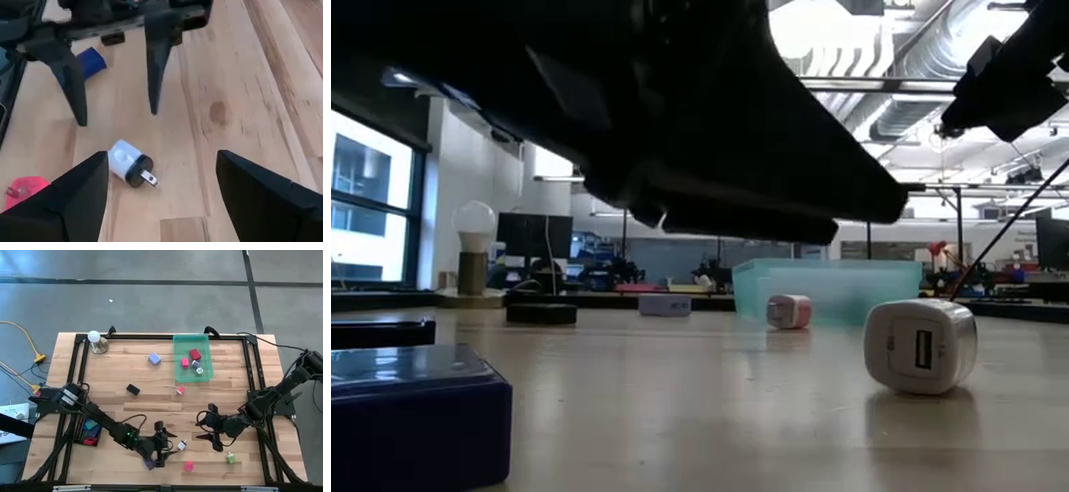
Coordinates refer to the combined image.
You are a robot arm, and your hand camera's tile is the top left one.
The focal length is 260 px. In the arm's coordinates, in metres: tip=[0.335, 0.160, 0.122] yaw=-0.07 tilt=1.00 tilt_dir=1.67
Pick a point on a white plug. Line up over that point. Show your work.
White plug: at (128, 163)
Going straight down, the gripper lands at: (197, 227)
Offset right in the image: about -0.050 m
Offset up in the image: about 0.048 m
Image right, in the arm's axes = (cos(yaw), sin(yaw)) = (cos(-0.07), sin(-0.07)) = (0.998, -0.070)
Image up, in the arm's axes = (-sin(yaw), cos(yaw)) = (0.070, 0.998)
Move = offset right * image right + offset up * image up = -0.050 * (0.998, -0.070) + 0.048 * (0.070, 0.998) = (-0.047, 0.051) m
New position = tip + move = (0.335, 0.160) + (-0.047, 0.051) = (0.288, 0.211) m
Distance to move = sqrt((-0.047)^2 + 0.051^2) = 0.069 m
Already lined up (within 0.02 m)? 0.069 >= 0.02, so no
